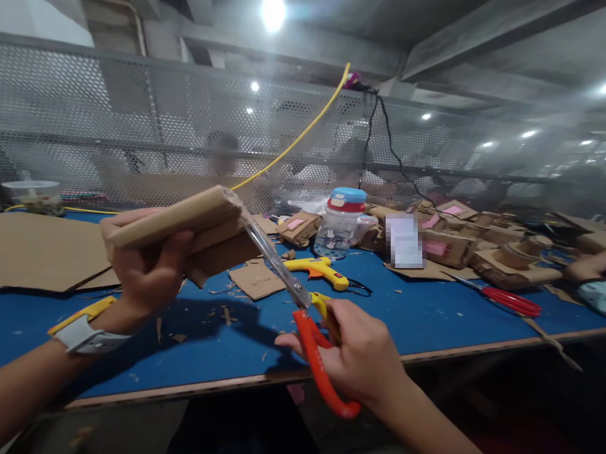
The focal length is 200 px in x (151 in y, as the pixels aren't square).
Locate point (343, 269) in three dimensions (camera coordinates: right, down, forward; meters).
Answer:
(0.085, 0.124, 0.449)

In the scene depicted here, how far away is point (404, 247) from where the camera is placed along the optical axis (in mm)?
473

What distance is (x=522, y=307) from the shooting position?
15.12 inches

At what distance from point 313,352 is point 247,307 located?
0.157 metres

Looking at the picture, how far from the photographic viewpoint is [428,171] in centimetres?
81.0

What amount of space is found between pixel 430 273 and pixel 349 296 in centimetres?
22.8

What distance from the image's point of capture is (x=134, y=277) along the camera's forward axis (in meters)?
0.146

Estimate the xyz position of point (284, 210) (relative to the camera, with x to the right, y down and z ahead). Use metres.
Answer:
(-0.076, -0.087, 0.779)

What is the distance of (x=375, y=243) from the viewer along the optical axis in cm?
53.7

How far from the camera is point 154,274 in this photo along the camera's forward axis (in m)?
0.152

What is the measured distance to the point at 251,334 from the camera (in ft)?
0.807

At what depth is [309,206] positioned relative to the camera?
677 millimetres

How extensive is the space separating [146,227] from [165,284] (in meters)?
0.072

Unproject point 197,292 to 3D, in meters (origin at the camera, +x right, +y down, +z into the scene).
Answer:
(-0.170, 0.140, 0.302)

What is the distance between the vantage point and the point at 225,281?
33.6cm
